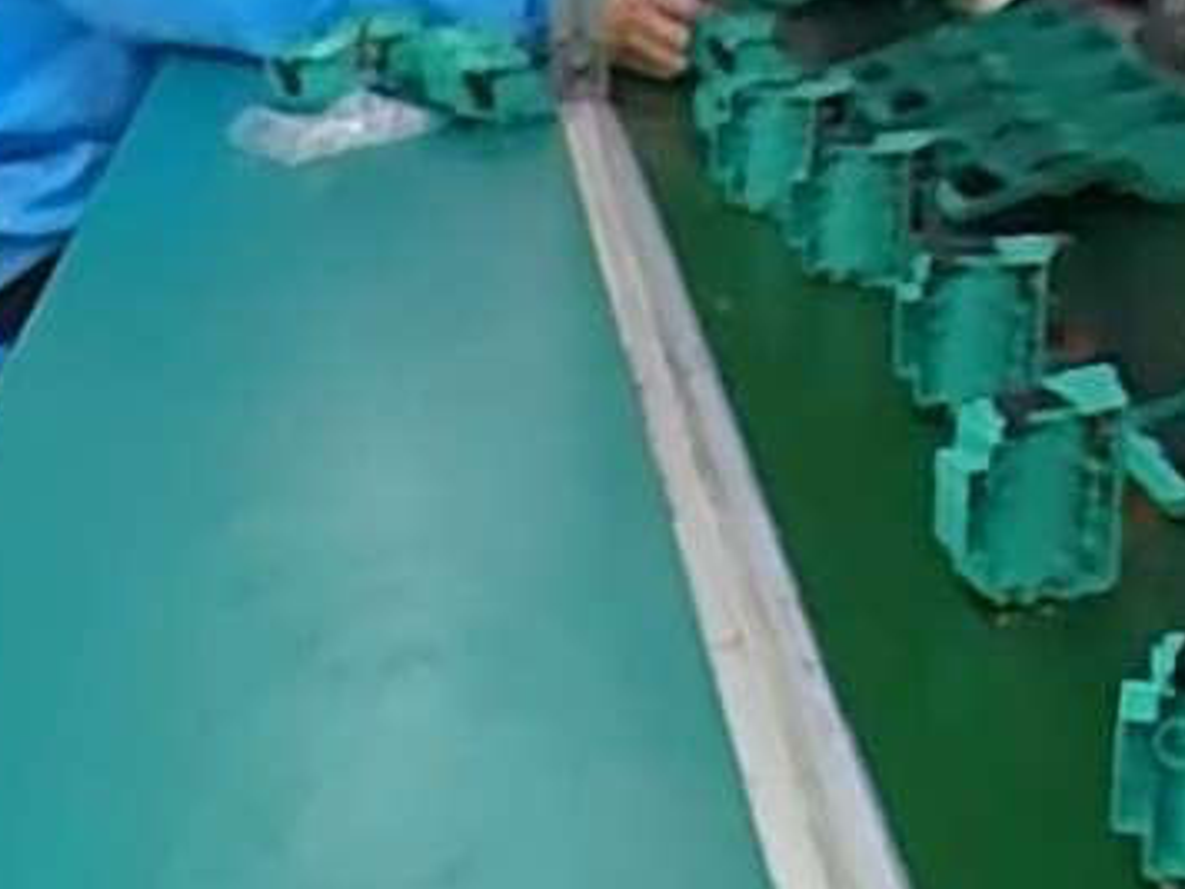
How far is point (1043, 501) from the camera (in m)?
0.748
